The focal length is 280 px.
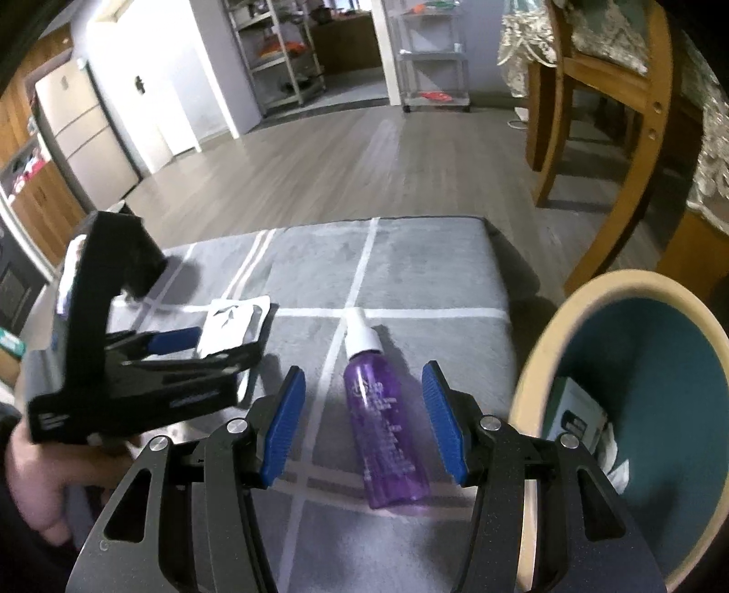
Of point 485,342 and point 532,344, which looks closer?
point 485,342

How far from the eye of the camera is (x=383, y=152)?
895 mm

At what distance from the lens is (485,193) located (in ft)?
2.143

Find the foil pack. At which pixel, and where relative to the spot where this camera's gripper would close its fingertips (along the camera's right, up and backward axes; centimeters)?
[233, 326], offset (-11.5, 1.5, -9.1)

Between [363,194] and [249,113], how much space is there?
5.586 feet

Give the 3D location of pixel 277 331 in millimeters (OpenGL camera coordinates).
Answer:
(-71, -24, -215)

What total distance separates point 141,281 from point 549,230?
777mm

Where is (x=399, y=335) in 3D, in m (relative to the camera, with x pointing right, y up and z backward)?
(0.023, -0.024, -0.191)

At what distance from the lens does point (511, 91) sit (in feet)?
1.951

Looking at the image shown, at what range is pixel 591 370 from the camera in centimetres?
21.7

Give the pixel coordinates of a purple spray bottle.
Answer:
(383,434)

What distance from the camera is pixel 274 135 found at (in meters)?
1.378

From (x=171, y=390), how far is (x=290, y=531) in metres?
0.109

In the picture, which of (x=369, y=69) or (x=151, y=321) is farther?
(x=369, y=69)

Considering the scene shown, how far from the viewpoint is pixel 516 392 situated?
0.418 feet

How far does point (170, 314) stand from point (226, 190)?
96.6cm

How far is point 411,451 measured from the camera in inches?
4.80

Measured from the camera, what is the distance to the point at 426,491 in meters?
0.111

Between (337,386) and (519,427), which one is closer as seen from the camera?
(519,427)
